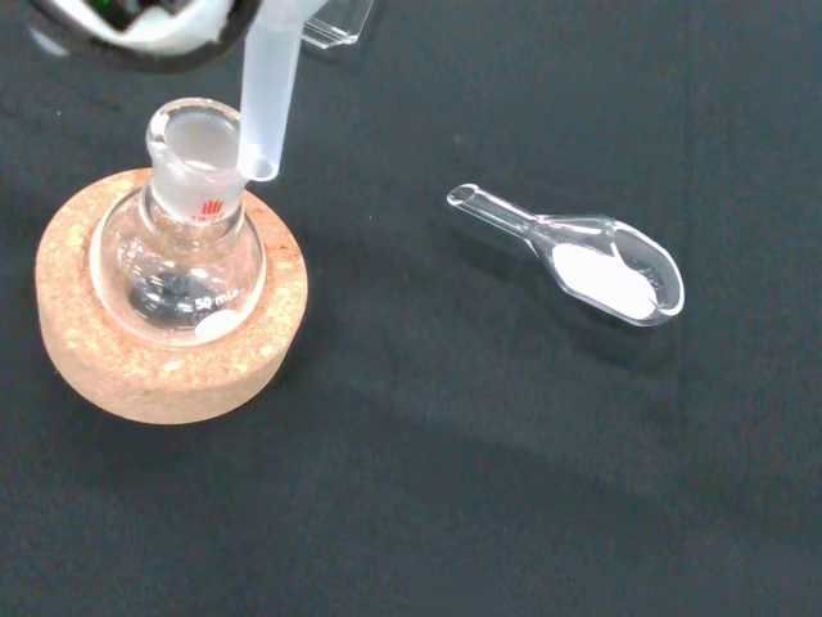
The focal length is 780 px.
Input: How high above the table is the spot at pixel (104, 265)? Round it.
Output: 0.04 m
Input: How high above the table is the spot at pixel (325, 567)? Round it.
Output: 0.00 m
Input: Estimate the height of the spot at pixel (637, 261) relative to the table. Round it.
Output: 0.02 m
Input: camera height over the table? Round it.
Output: 0.24 m
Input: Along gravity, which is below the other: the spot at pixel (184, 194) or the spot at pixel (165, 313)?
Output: the spot at pixel (165, 313)
